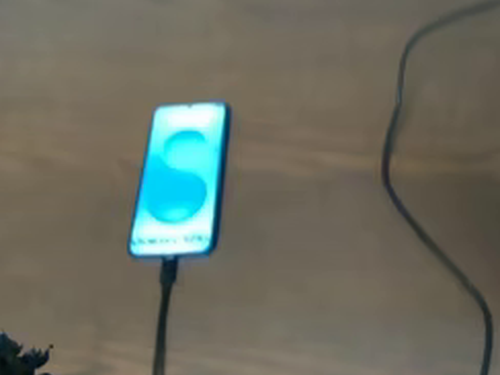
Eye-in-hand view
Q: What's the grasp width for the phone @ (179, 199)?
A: 75 mm, roughly.
